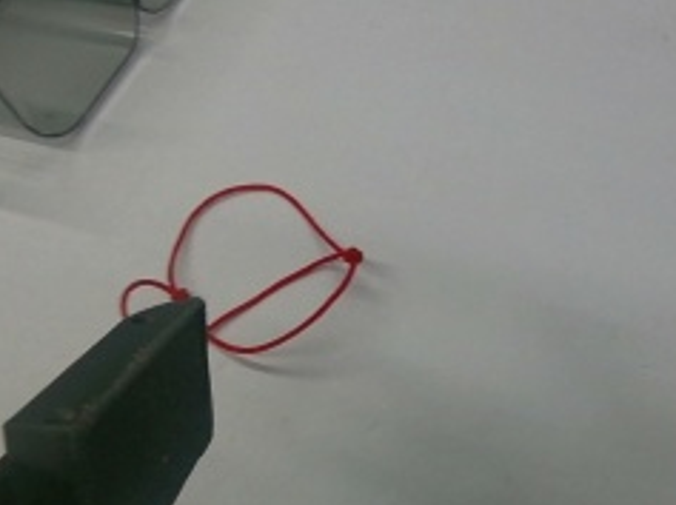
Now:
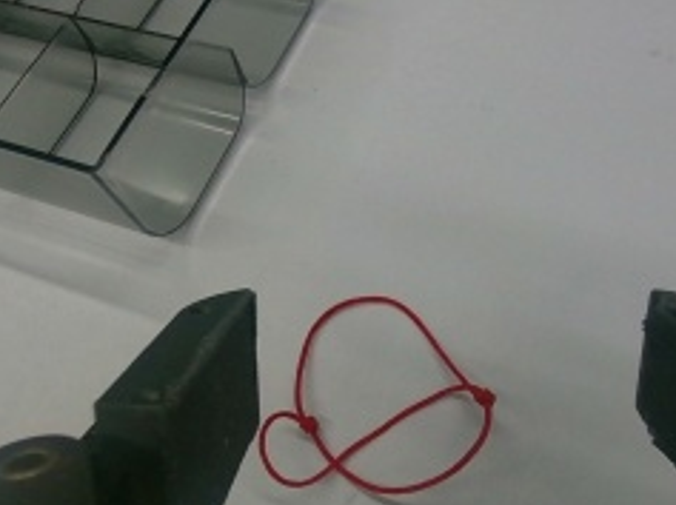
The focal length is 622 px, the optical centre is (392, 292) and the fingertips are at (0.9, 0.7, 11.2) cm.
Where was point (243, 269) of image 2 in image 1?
[130, 168]
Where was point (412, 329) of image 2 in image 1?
[292, 213]
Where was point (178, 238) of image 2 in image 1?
[65, 144]
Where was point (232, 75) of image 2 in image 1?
out of view
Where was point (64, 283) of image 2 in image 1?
out of view
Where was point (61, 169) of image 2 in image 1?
out of view
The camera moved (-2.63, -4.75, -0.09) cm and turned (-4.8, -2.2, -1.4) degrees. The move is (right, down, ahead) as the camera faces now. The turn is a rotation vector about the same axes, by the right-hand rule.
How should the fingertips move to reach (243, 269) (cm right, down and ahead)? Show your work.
Same point in image 1: (130, 168)
Lens distortion: small
With the camera's turn undone = (130, 168) rotated by (4.8, 2.2, 1.4) degrees = (156, 109)
Disparity in y = 109 - 269 = -160 px
Pixels from centre = 109 - 292 = -183 px
Depth = (focal length * move down - pixels from centre * move ahead) / disparity = (622 * (-4.75) - (-183) * (-0.09)) / (-160) = (-2954.5 - 16.47) / (-160) = -2970.97 / (-160) = 18.6 cm
Right of the camera = (x - centre x) * depth / focal length = (243 - 392) * 18.6 / 622 = -4.5 cm
Down from the camera = (y - centre y) * depth / focal length = (269 - 292) * 18.6 / 622 = -0.7 cm
From the fingertips = (right, down, depth) - fingertips = (-4.5, -0.7, 18.6) - (0.9, 0.7, 11.2) = (-5.4, -1.4, 7.4) cm
Would the fingertips close on that exact spot? no
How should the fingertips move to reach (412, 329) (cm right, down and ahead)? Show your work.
Same point in image 1: (292, 213)
Lens distortion: small
With the camera's turn undone = (292, 213) rotated by (4.8, 2.2, 1.4) degrees = (318, 158)
Disparity in y = 158 - 329 = -171 px
Pixels from centre = 158 - 292 = -134 px
Depth = (focal length * move down - pixels from centre * move ahead) / disparity = (622 * (-4.75) - (-134) * (-0.09)) / (-171) = (-2954.5 - 12.06) / (-171) = -2966.56 / (-171) = 17.3 cm
Right of the camera = (x - centre x) * depth / focal length = (412 - 392) * 17.3 / 622 = 0.6 cm
Down from the camera = (y - centre y) * depth / focal length = (329 - 292) * 17.3 / 622 = 1.0 cm
From the fingertips = (right, down, depth) - fingertips = (0.6, 1.0, 17.3) - (0.9, 0.7, 11.2) = (-0.3, 0.3, 6.1) cm
Would the fingertips close on that exact spot? no
